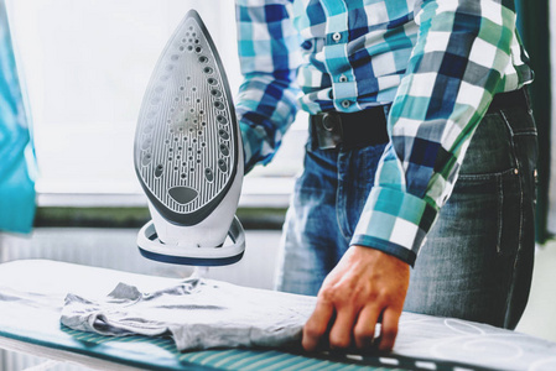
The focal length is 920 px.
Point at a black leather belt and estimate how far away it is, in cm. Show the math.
Pixel: (377, 124)
Endpoints: (312, 136), (528, 99)
Apparent size = √((528 − 312)² + (136 − 99)²) = 219 px
Real size ≈ 31.5 cm
Distance = focal length × real size ÷ apparent size = 920 × 31.5 ÷ 219 = 132.3 cm
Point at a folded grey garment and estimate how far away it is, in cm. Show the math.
Pixel: (195, 315)
Endpoints: (63, 311), (308, 315)
Apparent size = √((308 − 63)² + (315 − 311)²) = 245 px
Real size ≈ 30.5 cm
Distance = focal length × real size ÷ apparent size = 920 × 30.5 ÷ 245 = 114.5 cm
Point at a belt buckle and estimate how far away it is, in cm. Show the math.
Pixel: (330, 131)
Endpoints: (327, 149), (331, 113)
Apparent size = √((331 − 327)² + (149 − 113)²) = 36 px
Real size ≈ 5.3 cm
Distance = focal length × real size ÷ apparent size = 920 × 5.3 ÷ 36 = 135.4 cm
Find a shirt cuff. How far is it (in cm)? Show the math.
Pixel: (394, 223)
Endpoints: (358, 223), (434, 223)
Apparent size = 434 − 358 = 76 px
Real size ≈ 8.6 cm
Distance = focal length × real size ÷ apparent size = 920 × 8.6 ÷ 76 = 104.1 cm
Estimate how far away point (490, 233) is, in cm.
122.3
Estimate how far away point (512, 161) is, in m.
1.241
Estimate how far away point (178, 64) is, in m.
1.160
